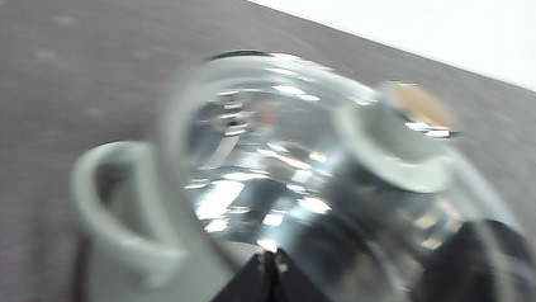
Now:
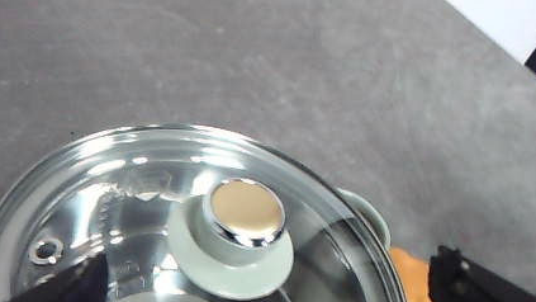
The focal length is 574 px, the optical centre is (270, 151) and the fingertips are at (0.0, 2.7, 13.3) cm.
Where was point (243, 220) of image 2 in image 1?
[420, 115]
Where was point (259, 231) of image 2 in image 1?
[433, 126]
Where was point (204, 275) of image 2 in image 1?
[372, 157]
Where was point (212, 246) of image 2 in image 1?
[388, 132]
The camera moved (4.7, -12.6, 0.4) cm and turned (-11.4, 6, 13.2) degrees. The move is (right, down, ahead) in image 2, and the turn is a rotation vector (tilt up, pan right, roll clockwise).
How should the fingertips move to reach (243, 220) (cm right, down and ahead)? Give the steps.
Same point in image 1: (420, 115)
Lens distortion: small
Without the rotation = (420, 115) rotated by (11.4, -6, -13.2) degrees = (336, -27)
Disparity in y = -27 − 220 = -247 px
Pixels from centre = -27 − 151 = -178 px
Depth = (focal length × move down − pixels from centre × move ahead) ÷ disparity = (574 × (-12.6) − (-178) × 0.4) ÷ (-247) = (-7232.4 − (-71.2)) ÷ (-247) = -7161.2 ÷ (-247) = 29.0 cm
Right of the camera = (x − centre x) × depth ÷ focal length = (243 − 270) × 29.0 ÷ 574 = -1.4 cm
Down from the camera = (y − centre y) × depth ÷ focal length = (220 − 151) × 29.0 ÷ 574 = 3.5 cm
Offset = (right, down, depth) − fingertips = (-1.4, 3.5, 29.0) − (0.0, 2.7, 13.3) = (-1.4, 0.8, 15.7) cm
Between the fingers? no
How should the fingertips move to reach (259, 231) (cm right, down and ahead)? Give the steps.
Same point in image 1: (433, 126)
Lens distortion: small
Without the rotation = (433, 126) rotated by (11.4, -6, -13.2) degrees = (351, -19)
Disparity in y = -19 − 231 = -250 px
Pixels from centre = -19 − 151 = -170 px
Depth = (focal length × move down − pixels from centre × move ahead) ÷ disparity = (574 × (-12.6) − (-170) × 0.4) ÷ (-250) = (-7232.4 − (-68)) ÷ (-250) = -7164.4 ÷ (-250) = 28.7 cm
Right of the camera = (x − centre x) × depth ÷ focal length = (259 − 270) × 28.7 ÷ 574 = -0.5 cm
Down from the camera = (y − centre y) × depth ÷ focal length = (231 − 151) × 28.7 ÷ 574 = 4.0 cm
Offset = (right, down, depth) − fingertips = (-0.5, 4.0, 28.7) − (0.0, 2.7, 13.3) = (-0.5, 1.3, 15.4) cm
Between the fingers? no
